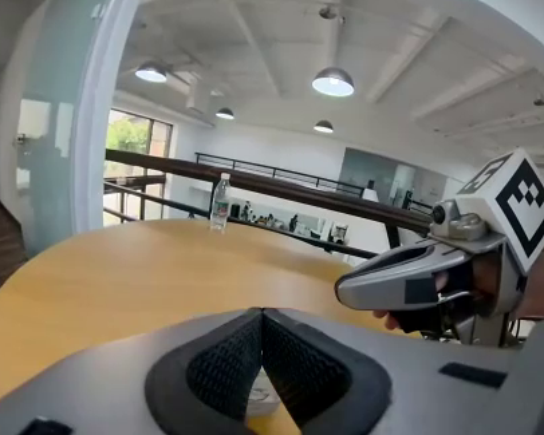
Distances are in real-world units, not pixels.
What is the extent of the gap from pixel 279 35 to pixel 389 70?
2.396m

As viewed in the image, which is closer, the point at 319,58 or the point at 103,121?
the point at 103,121

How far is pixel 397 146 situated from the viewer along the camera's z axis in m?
5.404

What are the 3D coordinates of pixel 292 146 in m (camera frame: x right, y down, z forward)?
(0.627, -2.098, 5.750)

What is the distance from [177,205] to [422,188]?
724.1 cm

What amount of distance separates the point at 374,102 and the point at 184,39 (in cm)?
490.0

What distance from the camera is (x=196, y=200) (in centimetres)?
593.1

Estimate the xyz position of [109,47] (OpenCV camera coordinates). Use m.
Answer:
(-0.817, -0.862, 0.642)

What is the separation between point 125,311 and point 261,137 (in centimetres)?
603.1

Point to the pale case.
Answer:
(255, 399)

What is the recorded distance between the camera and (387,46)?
2.687m

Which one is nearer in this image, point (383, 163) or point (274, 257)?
point (274, 257)

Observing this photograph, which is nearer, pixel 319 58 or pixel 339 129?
pixel 319 58

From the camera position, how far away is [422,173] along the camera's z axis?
560.8cm

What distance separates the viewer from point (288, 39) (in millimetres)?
2996

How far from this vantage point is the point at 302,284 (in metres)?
0.544

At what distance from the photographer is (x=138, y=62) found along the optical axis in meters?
2.693

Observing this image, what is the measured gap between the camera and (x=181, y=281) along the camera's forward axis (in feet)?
1.420

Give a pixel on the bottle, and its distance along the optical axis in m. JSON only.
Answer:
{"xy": [221, 201], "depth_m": 0.753}
